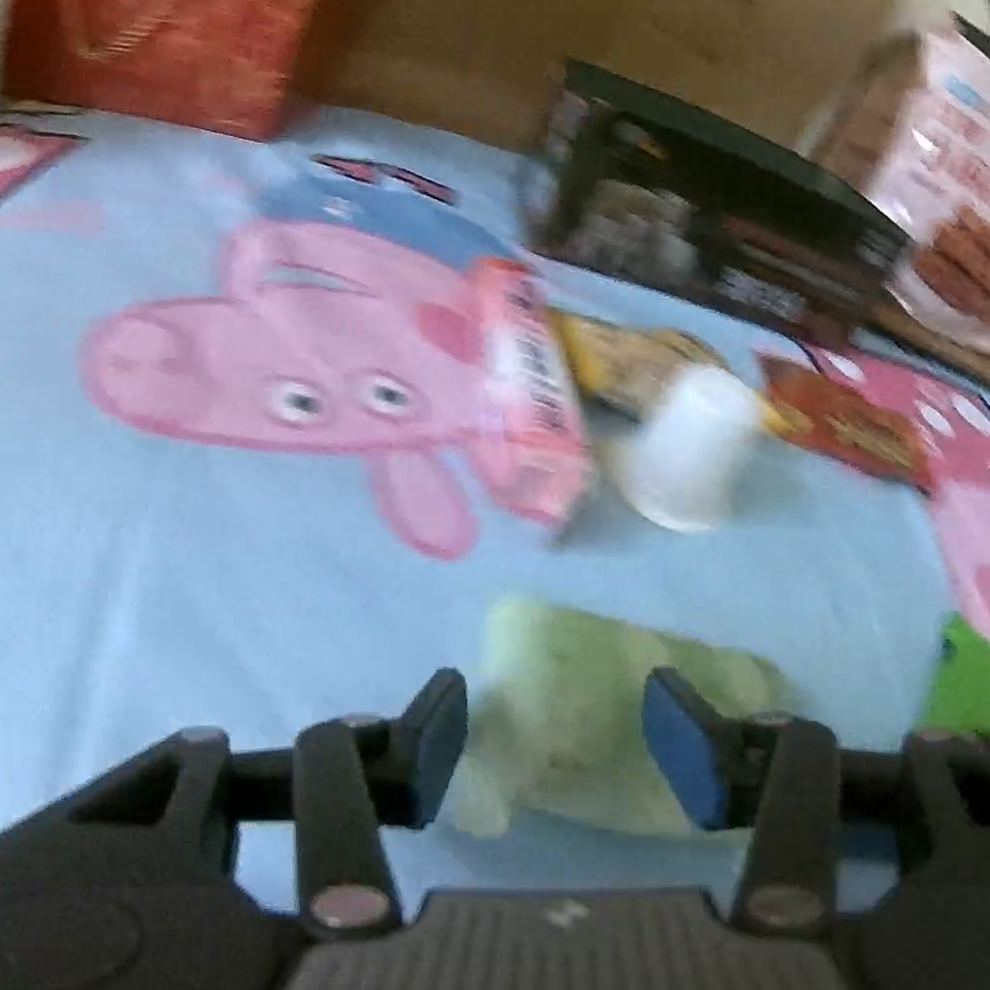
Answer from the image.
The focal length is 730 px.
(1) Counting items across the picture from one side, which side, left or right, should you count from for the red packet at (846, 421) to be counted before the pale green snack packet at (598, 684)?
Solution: Right
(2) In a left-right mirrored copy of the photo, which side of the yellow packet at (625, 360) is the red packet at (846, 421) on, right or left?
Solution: Left
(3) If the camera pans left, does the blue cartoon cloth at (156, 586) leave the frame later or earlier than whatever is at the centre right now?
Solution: Later
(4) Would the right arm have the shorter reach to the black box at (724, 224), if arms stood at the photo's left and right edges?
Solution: Yes
